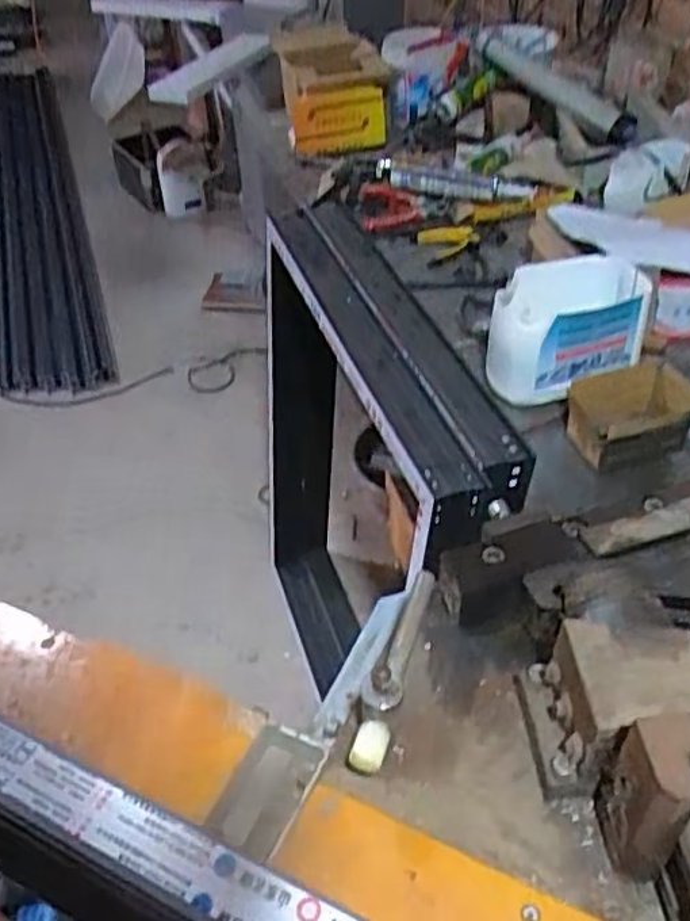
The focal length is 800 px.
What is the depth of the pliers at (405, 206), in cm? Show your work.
Edges: (360, 213), (442, 213)
Physical size across the line of sight ≈ 15.8 cm
Apparent size = 442 - 360 = 82 px
Distance from the camera = focal length × physical size / apparent size = 800 × 15.8 / 82 = 154.1 cm
